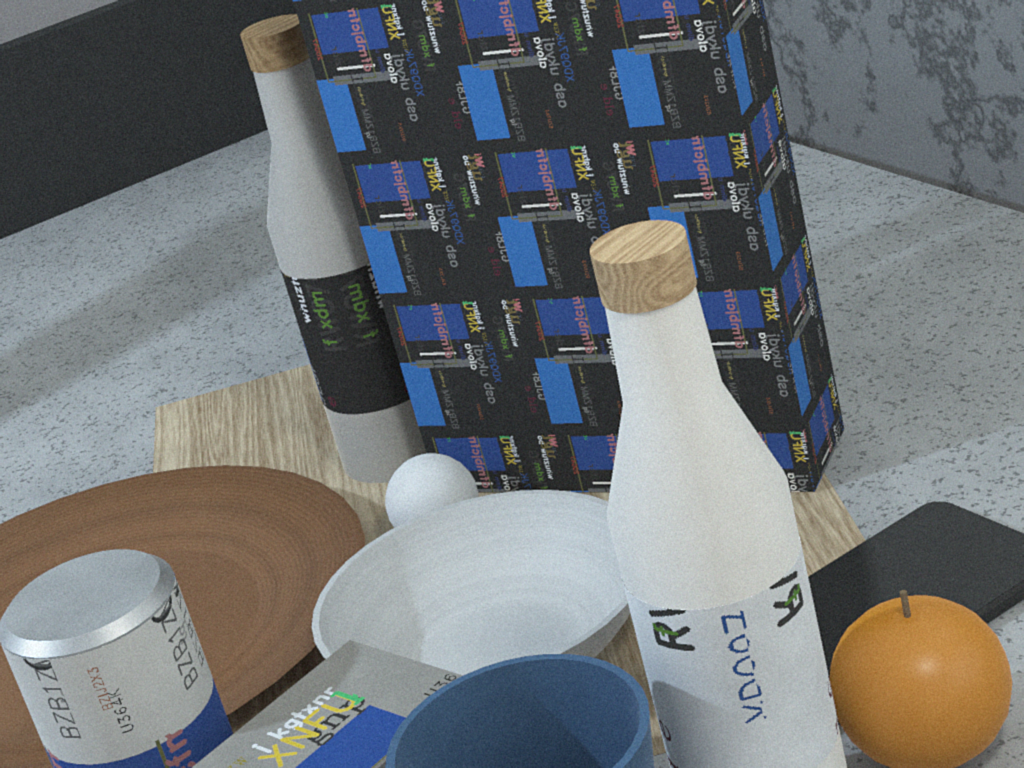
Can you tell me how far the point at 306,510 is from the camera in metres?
0.987

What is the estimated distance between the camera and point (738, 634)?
2.155ft

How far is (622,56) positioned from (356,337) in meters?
0.218

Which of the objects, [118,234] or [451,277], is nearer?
[451,277]

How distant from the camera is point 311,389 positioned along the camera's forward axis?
114.6cm

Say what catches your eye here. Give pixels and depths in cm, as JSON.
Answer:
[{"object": "bowl", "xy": [482, 584], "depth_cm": 90.3}]

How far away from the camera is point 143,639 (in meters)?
0.724

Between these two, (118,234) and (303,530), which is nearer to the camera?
(303,530)

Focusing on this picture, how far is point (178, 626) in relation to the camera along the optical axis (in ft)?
2.428

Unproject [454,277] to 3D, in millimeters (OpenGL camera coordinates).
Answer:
(-26, 49, -935)

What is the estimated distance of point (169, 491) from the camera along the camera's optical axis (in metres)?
1.041

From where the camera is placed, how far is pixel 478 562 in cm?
90.7

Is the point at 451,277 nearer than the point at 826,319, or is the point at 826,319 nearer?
the point at 451,277

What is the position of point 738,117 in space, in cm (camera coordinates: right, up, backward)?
(9.3, 10.9, -84.2)

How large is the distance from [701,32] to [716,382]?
23.4cm

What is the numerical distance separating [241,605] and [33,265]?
567 millimetres

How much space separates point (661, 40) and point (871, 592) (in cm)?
24.0

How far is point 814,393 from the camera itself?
0.923 meters
